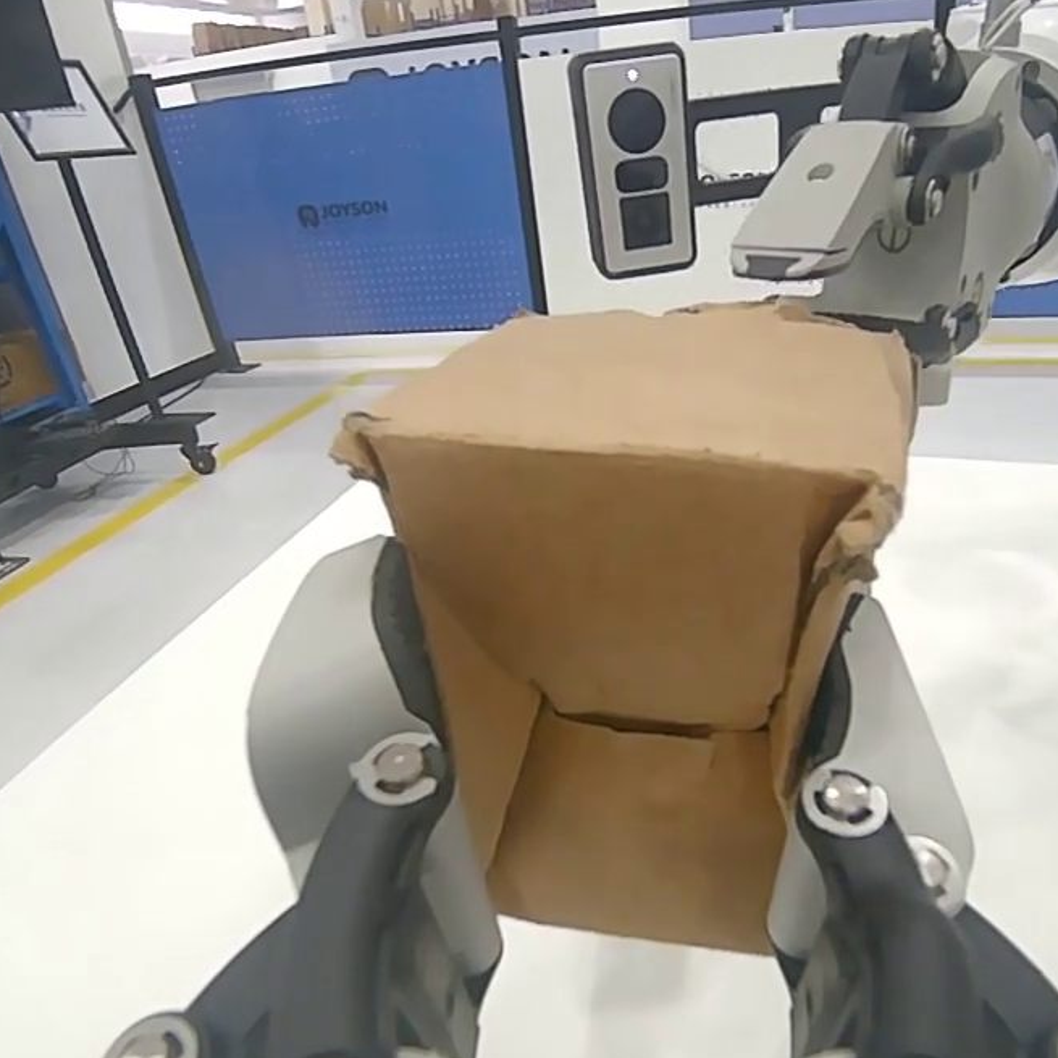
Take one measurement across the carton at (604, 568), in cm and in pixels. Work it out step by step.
True size: about 10.5 cm
Edges: (554, 923), (641, 314)
Size in the image = sqrt((641 - 554)^2 + (923 - 314)^2) = 615 px
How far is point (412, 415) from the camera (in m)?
0.105
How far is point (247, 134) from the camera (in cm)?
287.6
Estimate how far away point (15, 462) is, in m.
2.098
